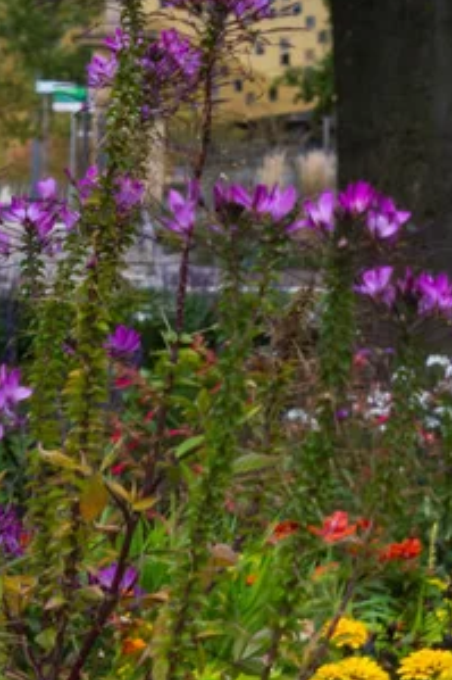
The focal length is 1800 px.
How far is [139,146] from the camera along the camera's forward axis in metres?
2.47

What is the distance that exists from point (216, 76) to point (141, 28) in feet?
0.52

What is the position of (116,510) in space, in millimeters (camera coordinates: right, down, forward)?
(-153, 239, 2531)

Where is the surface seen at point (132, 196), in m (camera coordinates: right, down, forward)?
(-0.13, -0.19, 2.43)

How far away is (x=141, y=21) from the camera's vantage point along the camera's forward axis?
237 cm

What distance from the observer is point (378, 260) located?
7.85ft

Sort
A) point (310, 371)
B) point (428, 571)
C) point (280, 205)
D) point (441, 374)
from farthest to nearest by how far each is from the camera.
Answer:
point (441, 374) → point (428, 571) → point (310, 371) → point (280, 205)

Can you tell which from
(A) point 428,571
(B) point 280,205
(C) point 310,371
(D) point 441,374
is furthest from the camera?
(D) point 441,374

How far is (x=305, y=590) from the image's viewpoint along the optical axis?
2326 mm

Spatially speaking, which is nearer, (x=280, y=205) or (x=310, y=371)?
(x=280, y=205)

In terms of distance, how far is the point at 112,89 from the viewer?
93.3 inches

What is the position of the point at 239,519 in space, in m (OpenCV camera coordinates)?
(0.02, 0.29, 2.89)

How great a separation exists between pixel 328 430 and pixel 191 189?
37 cm

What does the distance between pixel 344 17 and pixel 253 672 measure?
7.34 metres

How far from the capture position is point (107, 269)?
7.71ft

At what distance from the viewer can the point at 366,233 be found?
2256 mm

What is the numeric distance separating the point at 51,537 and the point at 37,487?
0.28 feet

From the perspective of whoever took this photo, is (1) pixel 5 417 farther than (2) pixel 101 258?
Yes

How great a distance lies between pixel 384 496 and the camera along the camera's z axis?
2440 mm

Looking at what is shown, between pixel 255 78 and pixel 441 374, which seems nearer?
pixel 255 78

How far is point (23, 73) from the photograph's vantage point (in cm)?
4057

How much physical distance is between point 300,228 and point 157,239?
0.23m

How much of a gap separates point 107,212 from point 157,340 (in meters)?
8.02
